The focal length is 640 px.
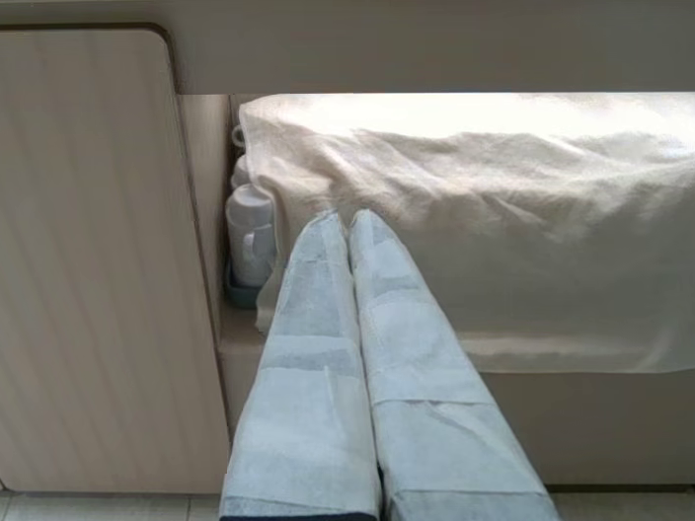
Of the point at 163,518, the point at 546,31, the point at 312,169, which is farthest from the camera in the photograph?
the point at 163,518

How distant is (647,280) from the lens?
2.968ft

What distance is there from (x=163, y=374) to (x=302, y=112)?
41.8cm

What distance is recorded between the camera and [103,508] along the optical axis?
1118 millimetres

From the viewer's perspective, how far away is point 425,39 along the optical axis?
58.0 centimetres

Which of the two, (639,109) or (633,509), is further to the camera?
(633,509)

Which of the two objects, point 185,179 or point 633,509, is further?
point 633,509

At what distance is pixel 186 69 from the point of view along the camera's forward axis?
1.922ft

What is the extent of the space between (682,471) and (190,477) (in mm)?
854

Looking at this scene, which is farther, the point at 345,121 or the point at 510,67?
the point at 345,121

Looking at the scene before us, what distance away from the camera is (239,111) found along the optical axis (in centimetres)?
91.7

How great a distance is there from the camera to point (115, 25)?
54.8 cm

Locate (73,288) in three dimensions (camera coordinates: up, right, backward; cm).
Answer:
(-3.4, -33.4, -75.5)

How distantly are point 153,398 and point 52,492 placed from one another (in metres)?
0.405

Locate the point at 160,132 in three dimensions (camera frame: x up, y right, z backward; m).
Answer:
(0.125, -0.183, -0.615)

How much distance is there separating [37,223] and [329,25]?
1.261 feet

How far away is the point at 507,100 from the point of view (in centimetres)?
95.0

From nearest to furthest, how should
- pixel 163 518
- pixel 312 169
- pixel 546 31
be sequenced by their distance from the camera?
pixel 546 31
pixel 312 169
pixel 163 518

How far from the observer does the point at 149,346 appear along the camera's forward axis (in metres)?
0.835

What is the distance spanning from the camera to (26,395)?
0.902 meters

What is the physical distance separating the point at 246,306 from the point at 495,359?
14.03 inches

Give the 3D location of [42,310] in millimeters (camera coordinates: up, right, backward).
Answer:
(-62, -384, -777)

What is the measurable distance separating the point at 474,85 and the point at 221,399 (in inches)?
22.30
